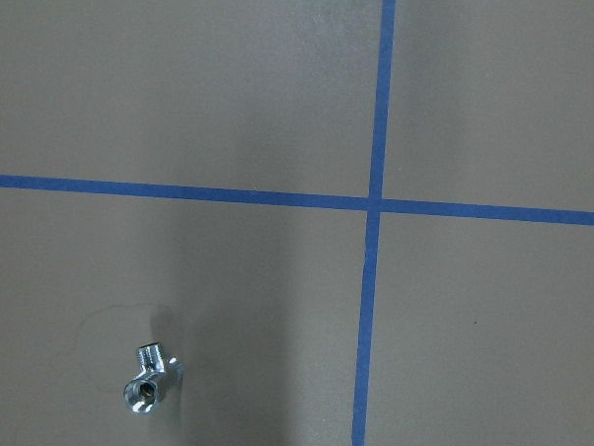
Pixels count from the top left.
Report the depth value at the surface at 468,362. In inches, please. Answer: 14 in
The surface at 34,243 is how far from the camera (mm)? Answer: 369 mm
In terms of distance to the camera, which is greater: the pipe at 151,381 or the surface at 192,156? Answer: the surface at 192,156
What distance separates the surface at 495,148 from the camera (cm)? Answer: 34 cm
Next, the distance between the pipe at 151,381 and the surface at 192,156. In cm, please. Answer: 17 cm
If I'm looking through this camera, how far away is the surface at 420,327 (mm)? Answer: 347 mm
